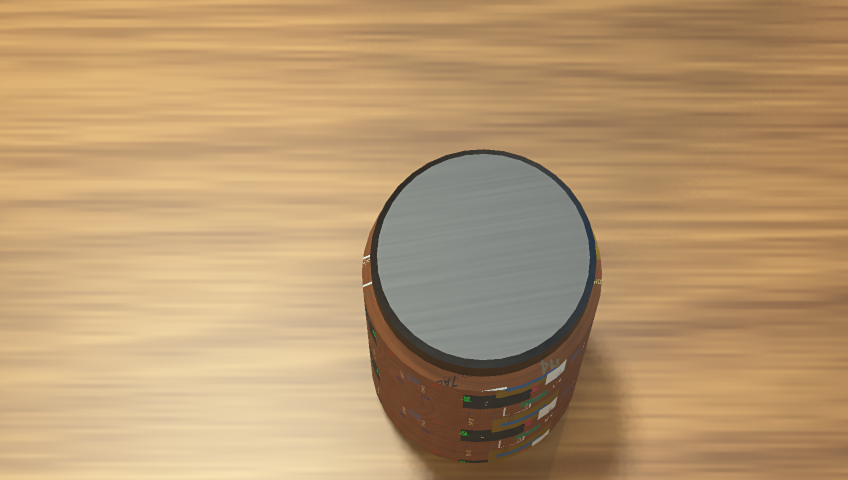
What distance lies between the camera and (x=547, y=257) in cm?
70.8

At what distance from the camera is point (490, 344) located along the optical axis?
0.702 m

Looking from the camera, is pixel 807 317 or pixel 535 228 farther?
pixel 807 317

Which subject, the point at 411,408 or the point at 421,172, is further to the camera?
the point at 411,408

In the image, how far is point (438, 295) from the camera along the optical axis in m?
0.706

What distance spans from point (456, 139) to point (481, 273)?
0.168 m

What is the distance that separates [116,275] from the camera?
85.7cm

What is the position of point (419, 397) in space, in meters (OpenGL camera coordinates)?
(-0.001, -0.047, -0.754)

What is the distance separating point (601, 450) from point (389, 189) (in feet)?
0.375

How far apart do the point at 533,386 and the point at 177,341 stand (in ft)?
0.547

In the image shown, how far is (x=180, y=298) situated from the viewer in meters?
0.855

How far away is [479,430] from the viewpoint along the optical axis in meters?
0.778

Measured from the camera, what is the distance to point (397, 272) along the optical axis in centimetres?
70.7

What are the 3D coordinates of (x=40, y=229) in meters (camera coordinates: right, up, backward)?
(-0.130, 0.004, -0.861)

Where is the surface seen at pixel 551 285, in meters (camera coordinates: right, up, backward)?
(0.035, -0.013, -0.706)

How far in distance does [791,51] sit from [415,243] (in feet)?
0.727

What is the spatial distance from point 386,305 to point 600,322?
163 mm

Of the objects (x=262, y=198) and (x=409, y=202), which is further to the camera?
(x=262, y=198)

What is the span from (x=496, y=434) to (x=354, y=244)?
104 mm

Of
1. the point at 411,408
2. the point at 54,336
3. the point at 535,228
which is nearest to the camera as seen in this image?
the point at 535,228

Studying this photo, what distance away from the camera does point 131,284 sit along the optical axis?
2.808ft

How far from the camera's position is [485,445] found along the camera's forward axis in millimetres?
804

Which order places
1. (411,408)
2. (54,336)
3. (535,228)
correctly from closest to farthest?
(535,228) < (411,408) < (54,336)
